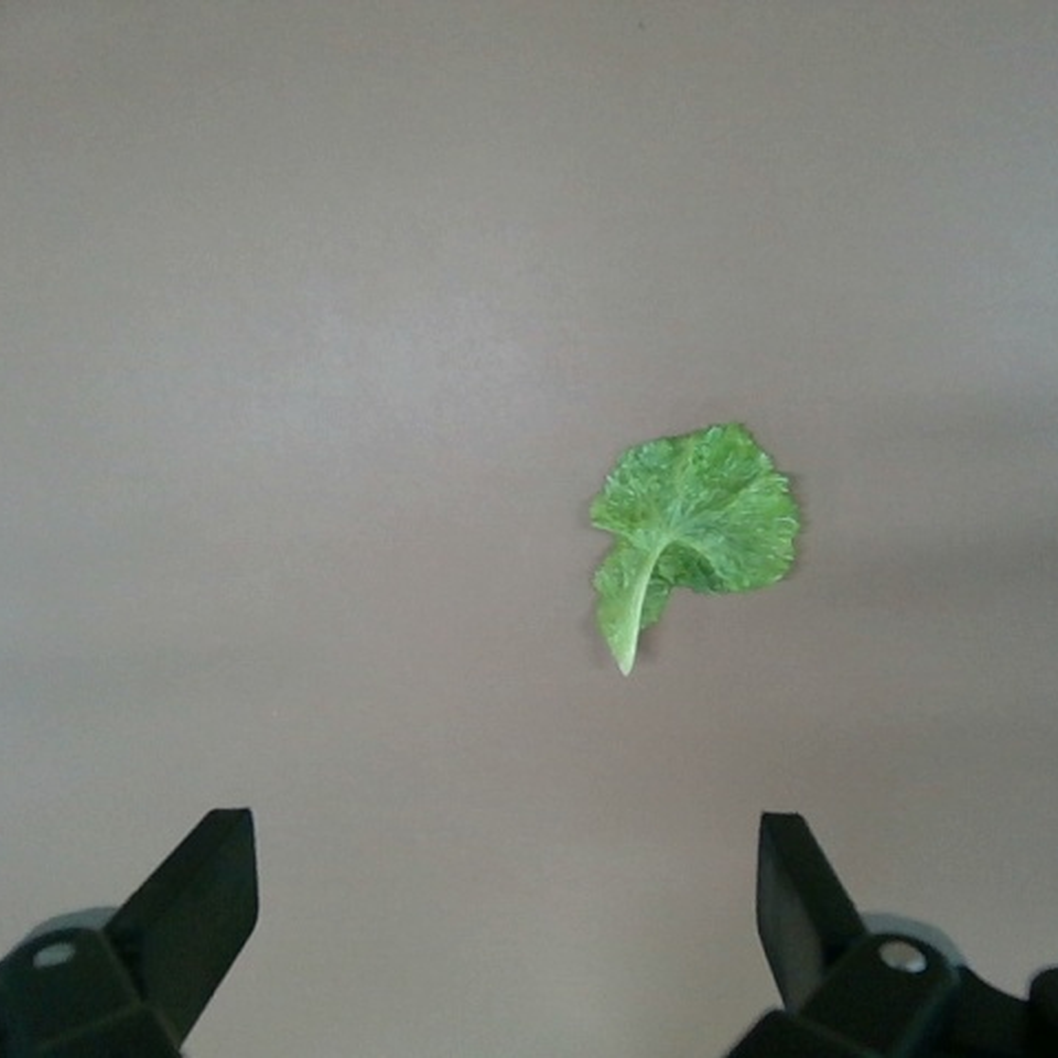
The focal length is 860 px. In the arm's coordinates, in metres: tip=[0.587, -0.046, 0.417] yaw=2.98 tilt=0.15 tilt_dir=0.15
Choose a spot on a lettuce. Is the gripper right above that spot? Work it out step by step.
Lettuce: at (697, 508)
Going straight down, the gripper lands at: (633, 549)
Error right in the image: about 0.042 m
Error up in the image: about 0.028 m
Image right, in the arm's axes = (cos(yaw), sin(yaw)) = (cos(2.98), sin(2.98)) = (-0.987, 0.161)
Image up, in the arm's axes = (-sin(yaw), cos(yaw)) = (-0.161, -0.987)
Move = error right * image right + error up * image up = 0.042 * (-0.987, 0.161) + 0.028 * (-0.161, -0.987) = (-0.046, -0.021) m
New position = tip + move = (0.587, -0.046) + (-0.046, -0.021) = (0.541, -0.067) m
Distance to move = sqrt((-0.046)^2 + (-0.021)^2) = 0.051 m
Lined up (within 0.02 m)? 0.051 >= 0.02, so no
